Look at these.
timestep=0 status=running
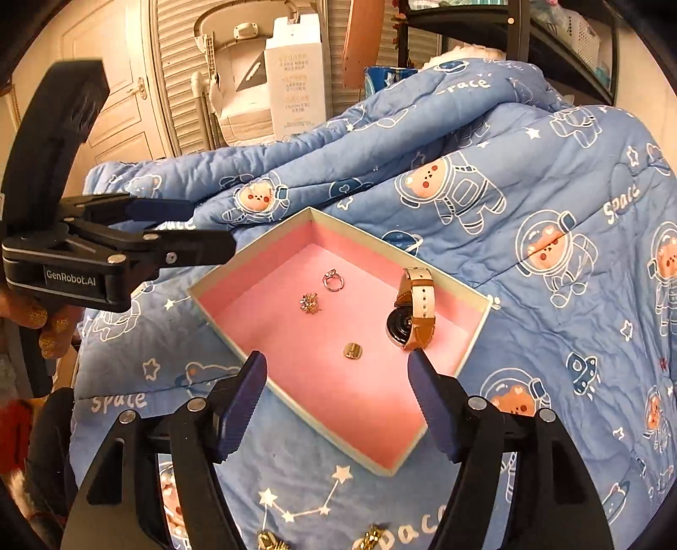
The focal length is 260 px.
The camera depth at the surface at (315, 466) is 14.6 centimeters.
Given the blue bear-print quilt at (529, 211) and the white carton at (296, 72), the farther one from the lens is the white carton.
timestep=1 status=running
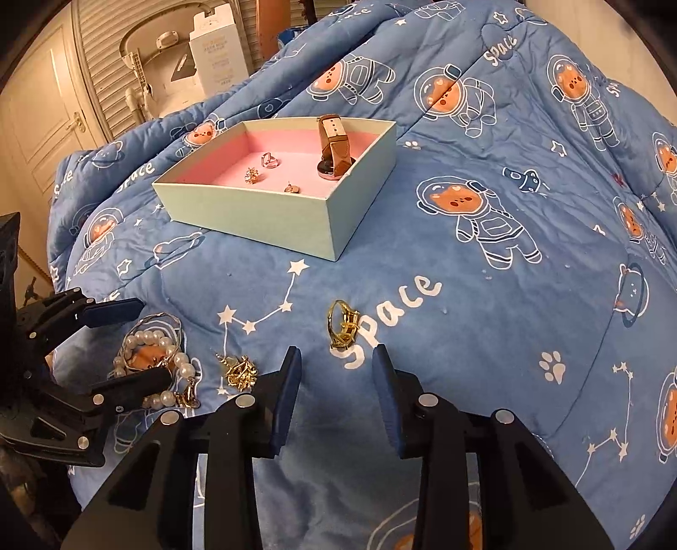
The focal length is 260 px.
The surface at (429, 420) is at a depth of 6.9 centimeters.
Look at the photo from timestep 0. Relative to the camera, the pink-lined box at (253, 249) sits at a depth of 23.0 centimeters.
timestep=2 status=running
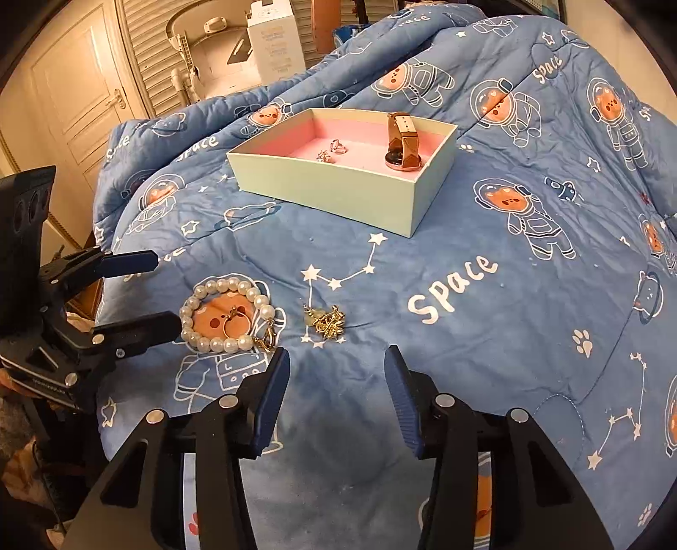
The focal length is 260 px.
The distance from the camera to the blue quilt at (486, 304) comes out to 14.3 centimeters.
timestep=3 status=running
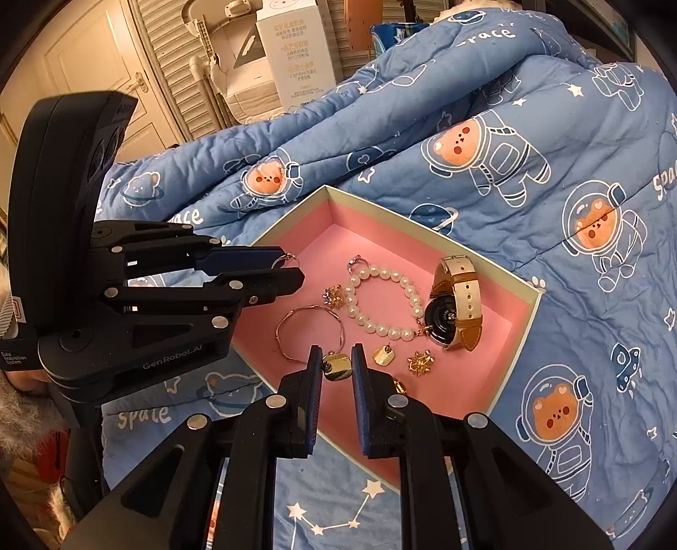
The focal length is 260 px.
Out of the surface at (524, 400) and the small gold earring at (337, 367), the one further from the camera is the surface at (524, 400).
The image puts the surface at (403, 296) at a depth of 20.5 centimeters.
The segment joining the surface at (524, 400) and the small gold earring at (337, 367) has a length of 14.3 centimeters.
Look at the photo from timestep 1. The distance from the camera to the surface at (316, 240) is 16.0 centimeters.
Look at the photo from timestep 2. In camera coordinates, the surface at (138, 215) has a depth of 27.1 centimeters.
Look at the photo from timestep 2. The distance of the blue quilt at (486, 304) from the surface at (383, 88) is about 31.7 centimeters.
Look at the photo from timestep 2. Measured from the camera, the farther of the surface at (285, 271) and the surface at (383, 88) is the surface at (383, 88).
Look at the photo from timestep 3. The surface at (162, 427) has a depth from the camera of 16.2 centimeters.
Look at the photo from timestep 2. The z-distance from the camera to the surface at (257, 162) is 21.5 centimeters.
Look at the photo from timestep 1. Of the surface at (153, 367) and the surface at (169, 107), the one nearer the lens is the surface at (153, 367).
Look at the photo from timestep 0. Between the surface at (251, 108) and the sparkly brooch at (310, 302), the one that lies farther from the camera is the surface at (251, 108).
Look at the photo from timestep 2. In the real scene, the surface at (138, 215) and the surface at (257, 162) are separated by 21.1 centimeters, point to point.
